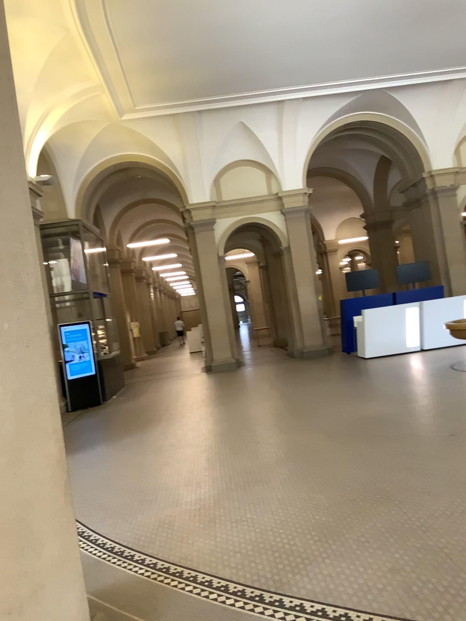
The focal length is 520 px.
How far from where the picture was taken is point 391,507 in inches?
142

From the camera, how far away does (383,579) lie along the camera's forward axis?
8.96 feet

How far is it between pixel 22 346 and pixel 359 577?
2125mm

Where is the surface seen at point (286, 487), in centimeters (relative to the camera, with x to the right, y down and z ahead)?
(43, 147, 425)

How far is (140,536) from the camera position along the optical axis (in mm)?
3732

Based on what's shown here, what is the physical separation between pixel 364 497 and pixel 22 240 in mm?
3025

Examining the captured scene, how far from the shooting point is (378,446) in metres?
4.89

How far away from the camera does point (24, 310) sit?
2.06 m

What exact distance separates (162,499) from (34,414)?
8.67 ft

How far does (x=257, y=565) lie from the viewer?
10.1 ft

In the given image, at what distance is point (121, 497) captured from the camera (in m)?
4.61

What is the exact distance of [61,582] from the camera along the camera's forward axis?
206cm

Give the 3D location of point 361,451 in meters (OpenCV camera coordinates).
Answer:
(1.19, 1.33, 4.83)

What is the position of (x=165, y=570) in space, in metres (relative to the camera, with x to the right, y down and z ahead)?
(-0.42, 1.61, 3.19)

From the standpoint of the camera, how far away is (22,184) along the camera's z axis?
2143 mm
